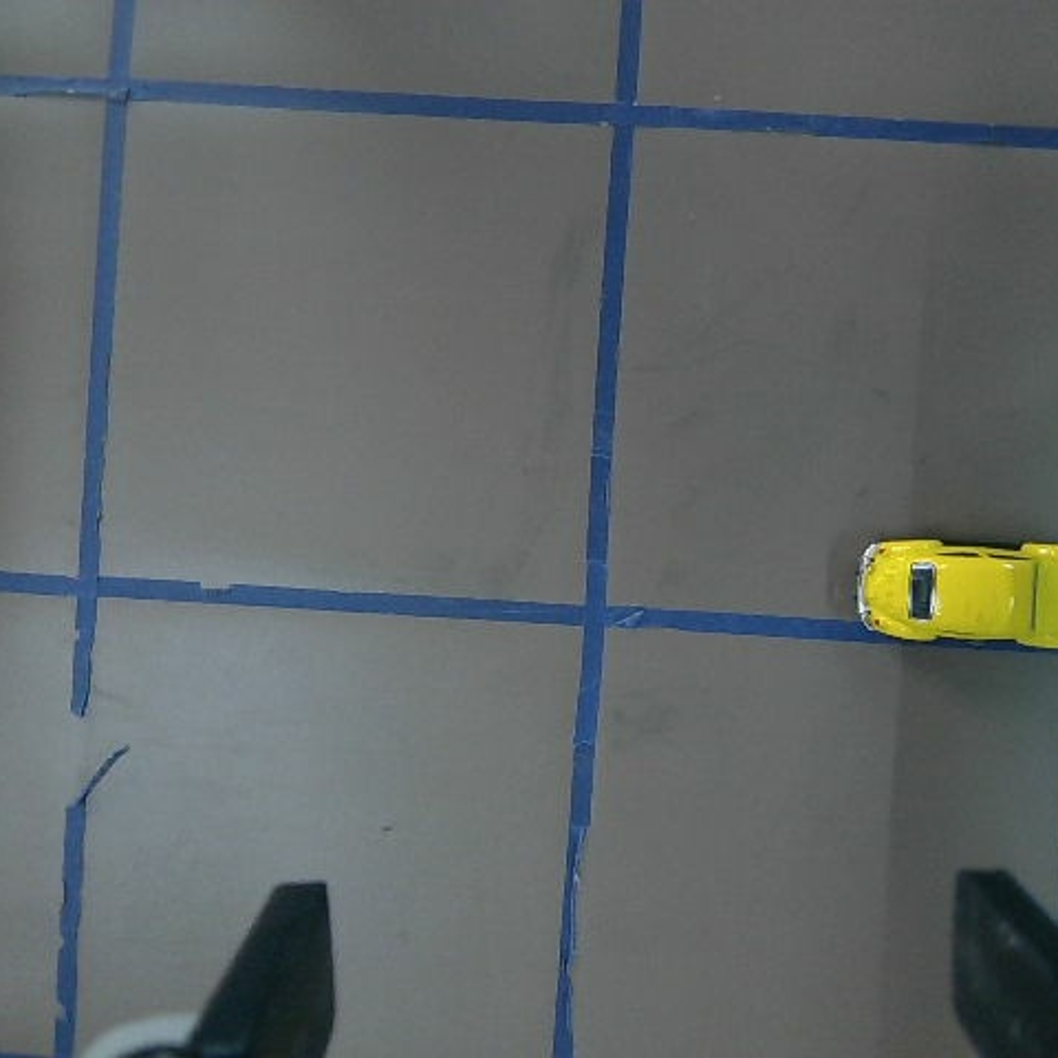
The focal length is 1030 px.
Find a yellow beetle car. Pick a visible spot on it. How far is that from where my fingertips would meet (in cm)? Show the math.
Where the fingertips would meet: pixel (635, 898), depth ≈ 16.0 cm
Yellow beetle car: pixel (924, 589), depth ≈ 45.6 cm
Forward = object depth - fingertip depth = 45.6 - 16.0 = 29.6 cm
Right of the fingertips ≈ 15.0 cm
Down from the fingertips ≈ -3.1 cm
Straight-line distance = √(forward² + right² + down²) = √(29.6² + 15.0² + (-3.1)²) = 33.3 cm
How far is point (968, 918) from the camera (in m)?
0.140
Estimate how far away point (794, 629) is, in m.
0.490
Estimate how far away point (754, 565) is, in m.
0.490
